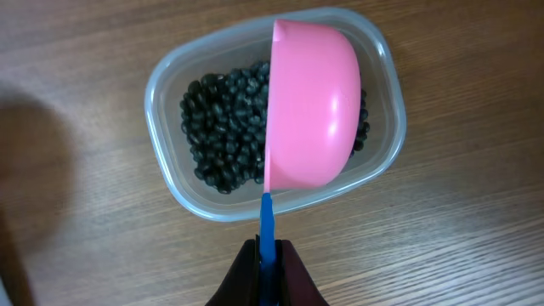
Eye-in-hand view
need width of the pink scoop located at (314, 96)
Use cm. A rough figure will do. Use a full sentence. The real-world width of the pink scoop located at (314, 96) is close to 3cm.
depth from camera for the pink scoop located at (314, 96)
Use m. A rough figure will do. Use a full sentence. The camera is separated from the pink scoop located at (314, 96) by 0.09m.
